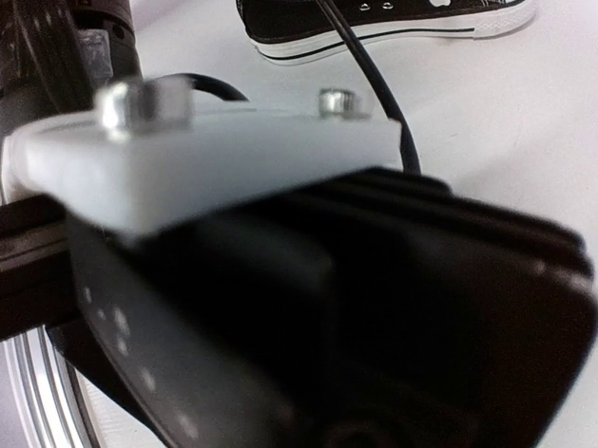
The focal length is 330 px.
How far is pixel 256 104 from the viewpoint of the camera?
231mm

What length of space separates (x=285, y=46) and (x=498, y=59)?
0.17 meters

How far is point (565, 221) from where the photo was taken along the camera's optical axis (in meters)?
0.16

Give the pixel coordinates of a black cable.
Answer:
(376,81)

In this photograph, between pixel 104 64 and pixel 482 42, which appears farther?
pixel 482 42

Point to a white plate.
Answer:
(205, 146)

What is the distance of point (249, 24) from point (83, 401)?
321mm

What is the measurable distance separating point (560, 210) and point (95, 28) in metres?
0.25

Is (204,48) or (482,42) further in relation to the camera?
(204,48)

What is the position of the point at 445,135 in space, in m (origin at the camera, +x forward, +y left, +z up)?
(0.195, -0.096, 0.058)

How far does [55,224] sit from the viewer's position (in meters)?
0.06

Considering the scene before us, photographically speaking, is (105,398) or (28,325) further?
(105,398)

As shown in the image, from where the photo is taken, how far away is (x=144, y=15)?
1.037 ft

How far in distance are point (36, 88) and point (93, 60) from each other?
0.02 m

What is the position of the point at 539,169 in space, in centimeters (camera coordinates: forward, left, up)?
(17.5, -15.9, 3.6)

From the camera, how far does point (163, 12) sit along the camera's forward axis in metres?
0.31

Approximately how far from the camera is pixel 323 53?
0.23 m

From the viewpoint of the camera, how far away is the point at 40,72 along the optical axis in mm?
62

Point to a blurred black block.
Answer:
[329, 308]

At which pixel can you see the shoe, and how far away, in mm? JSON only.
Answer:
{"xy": [376, 18], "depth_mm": 202}

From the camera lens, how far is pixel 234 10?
275 mm
